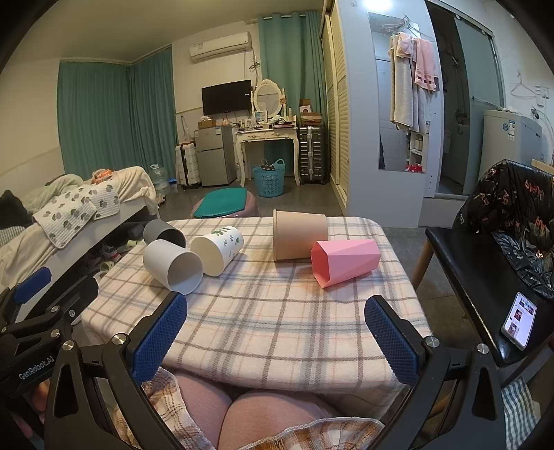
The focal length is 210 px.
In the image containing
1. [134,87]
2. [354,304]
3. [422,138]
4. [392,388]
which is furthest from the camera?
[134,87]

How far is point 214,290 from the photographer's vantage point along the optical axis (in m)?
0.312

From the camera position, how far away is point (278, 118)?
2.354 meters

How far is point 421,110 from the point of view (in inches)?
38.12

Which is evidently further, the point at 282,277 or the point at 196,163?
the point at 196,163

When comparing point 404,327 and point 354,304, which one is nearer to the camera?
point 404,327

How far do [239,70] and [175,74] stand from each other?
3.527 feet

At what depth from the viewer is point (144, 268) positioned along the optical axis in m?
0.372

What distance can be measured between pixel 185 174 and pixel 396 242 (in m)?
2.719

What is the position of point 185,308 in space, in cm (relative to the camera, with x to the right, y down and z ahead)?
(-5.1, 4.2, 10.6)

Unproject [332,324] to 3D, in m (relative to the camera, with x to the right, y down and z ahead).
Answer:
(0.068, 0.113, 0.240)

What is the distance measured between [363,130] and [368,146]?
11.4 cm

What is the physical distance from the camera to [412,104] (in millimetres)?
951

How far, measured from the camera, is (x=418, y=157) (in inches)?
47.46

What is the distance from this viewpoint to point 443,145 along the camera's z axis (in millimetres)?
1100

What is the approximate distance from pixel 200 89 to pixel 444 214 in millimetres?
3315

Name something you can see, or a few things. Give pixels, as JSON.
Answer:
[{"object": "black chair", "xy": [485, 287]}, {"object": "lit smartphone", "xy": [519, 320]}]

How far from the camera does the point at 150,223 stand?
407 millimetres
